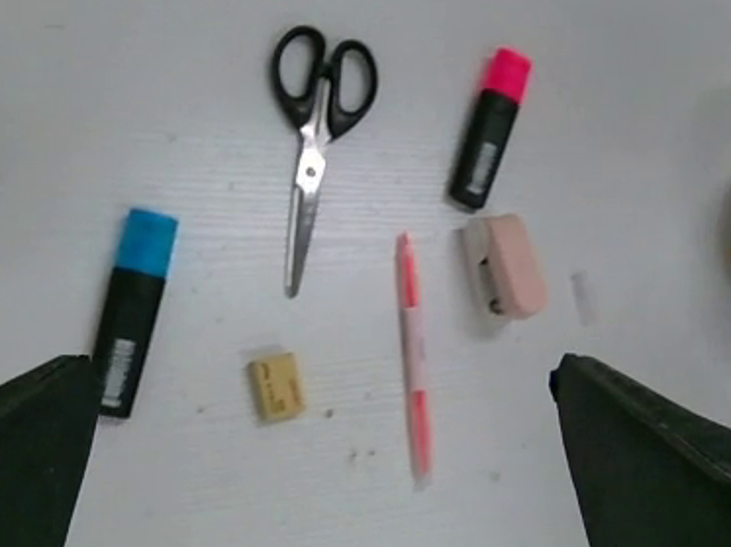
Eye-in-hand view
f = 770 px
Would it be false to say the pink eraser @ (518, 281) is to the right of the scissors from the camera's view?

no

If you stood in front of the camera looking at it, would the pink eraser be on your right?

no

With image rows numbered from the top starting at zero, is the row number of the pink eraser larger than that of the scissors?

yes

